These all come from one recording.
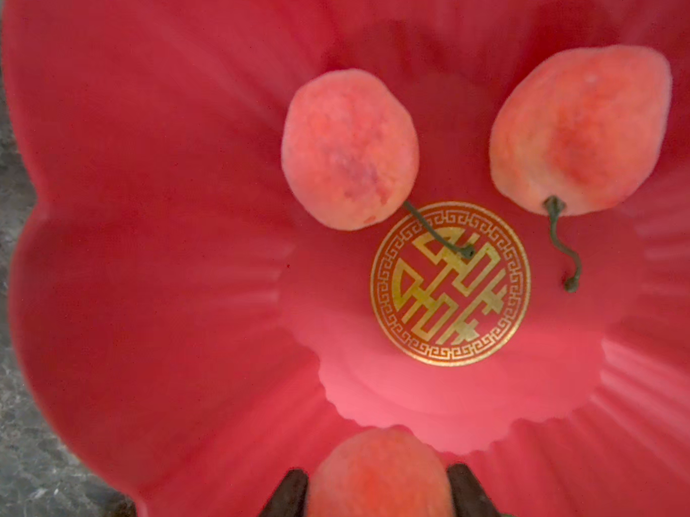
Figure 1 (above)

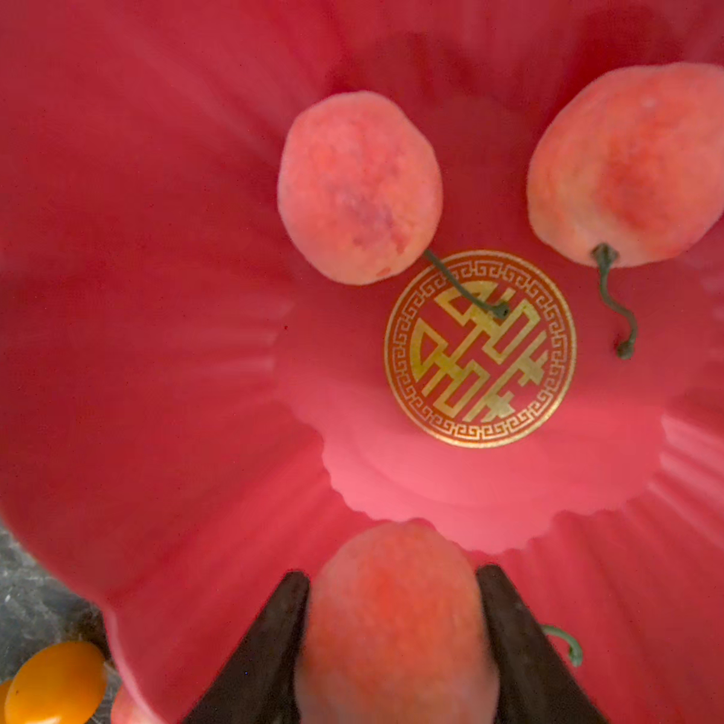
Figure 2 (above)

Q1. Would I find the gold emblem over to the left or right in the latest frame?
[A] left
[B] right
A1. [B] right

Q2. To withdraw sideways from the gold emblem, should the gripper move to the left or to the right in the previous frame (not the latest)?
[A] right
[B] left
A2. [B] left

